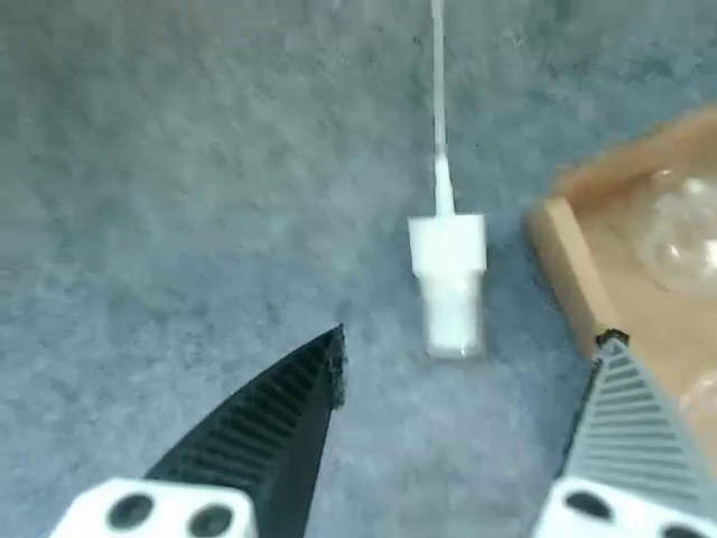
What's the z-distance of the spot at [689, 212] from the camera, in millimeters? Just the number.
143
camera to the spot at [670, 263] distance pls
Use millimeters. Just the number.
146
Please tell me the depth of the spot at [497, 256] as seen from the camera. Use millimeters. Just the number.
155
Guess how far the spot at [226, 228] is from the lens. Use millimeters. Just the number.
169
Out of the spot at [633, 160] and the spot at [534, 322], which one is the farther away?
spot at [534, 322]
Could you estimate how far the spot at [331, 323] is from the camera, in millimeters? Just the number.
164
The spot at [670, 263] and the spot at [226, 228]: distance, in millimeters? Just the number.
136
